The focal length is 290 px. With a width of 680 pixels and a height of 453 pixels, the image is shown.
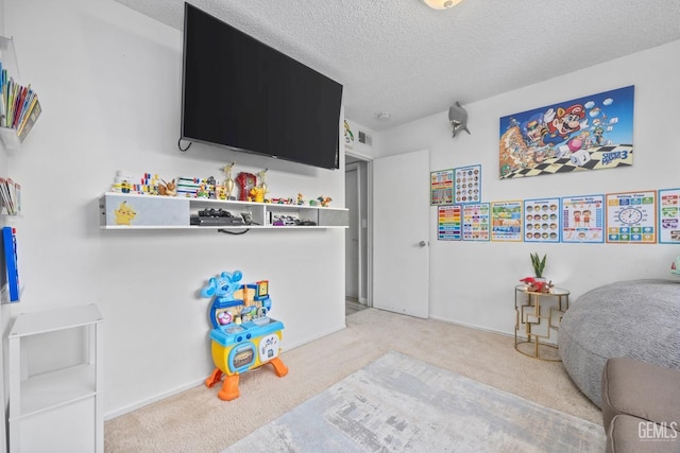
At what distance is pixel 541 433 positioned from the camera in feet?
4.94

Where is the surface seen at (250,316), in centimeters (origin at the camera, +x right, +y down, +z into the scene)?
(-66, 66, 214)

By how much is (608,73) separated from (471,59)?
1115 millimetres

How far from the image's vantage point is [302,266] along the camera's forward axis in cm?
268

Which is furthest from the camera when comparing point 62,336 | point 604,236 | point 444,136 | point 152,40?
point 444,136

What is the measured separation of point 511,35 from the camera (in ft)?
6.52

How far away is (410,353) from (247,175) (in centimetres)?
195

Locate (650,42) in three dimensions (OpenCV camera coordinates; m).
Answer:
(2.22, -1.31, 2.09)

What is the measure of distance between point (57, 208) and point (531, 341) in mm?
3607

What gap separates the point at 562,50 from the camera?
216 cm

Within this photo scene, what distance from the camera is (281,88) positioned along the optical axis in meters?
2.09

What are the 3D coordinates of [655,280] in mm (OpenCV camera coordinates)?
(2188, 376, 2031)

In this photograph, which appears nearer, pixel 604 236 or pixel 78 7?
pixel 78 7

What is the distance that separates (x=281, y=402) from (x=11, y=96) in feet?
6.31

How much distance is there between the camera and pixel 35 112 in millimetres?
1270

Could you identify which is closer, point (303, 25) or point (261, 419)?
point (261, 419)

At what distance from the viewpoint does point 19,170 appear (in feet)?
4.65

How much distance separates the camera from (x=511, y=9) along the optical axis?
175cm

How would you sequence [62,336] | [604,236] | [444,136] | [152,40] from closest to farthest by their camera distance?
[62,336] → [152,40] → [604,236] → [444,136]

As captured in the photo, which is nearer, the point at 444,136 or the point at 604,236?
the point at 604,236

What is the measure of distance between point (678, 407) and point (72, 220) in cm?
272

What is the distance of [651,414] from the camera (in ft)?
3.26

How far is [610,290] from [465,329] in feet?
4.51
